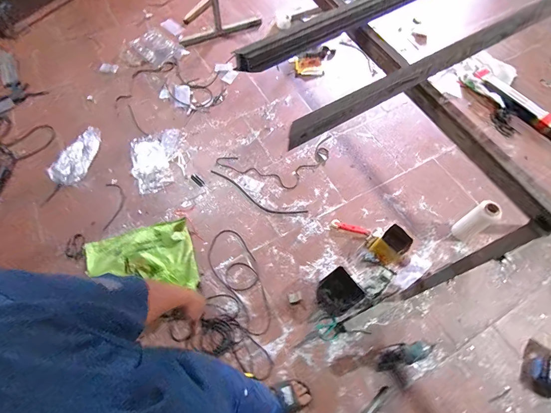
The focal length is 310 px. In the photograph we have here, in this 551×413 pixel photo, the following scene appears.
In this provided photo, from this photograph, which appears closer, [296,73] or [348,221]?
[348,221]

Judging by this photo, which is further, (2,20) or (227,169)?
(2,20)

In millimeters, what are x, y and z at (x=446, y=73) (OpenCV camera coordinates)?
(1136, -887, 2060)

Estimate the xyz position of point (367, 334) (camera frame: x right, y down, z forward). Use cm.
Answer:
(38.9, 54.6, 131.8)

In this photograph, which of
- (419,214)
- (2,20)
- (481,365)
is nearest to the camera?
(481,365)

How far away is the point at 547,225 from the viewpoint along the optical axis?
2.253 feet

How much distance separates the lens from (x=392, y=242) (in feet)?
4.741

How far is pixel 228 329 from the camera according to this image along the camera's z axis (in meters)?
1.311

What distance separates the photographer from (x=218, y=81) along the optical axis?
2001 millimetres

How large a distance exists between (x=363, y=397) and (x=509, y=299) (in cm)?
79.9

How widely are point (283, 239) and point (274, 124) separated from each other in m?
0.737

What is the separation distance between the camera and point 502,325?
133.6cm

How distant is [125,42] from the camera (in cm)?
204.8

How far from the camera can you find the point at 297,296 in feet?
4.516

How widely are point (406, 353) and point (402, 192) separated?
847 millimetres

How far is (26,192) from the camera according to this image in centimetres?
155.6

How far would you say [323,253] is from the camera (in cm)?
148.3

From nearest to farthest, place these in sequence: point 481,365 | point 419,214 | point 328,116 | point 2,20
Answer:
point 328,116, point 481,365, point 419,214, point 2,20

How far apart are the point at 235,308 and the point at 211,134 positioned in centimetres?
98.0

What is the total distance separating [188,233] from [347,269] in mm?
769

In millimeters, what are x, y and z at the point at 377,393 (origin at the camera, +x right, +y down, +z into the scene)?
(397, 731, 1212)

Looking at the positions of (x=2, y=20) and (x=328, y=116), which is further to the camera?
(x=2, y=20)

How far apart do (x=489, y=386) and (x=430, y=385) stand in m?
0.236
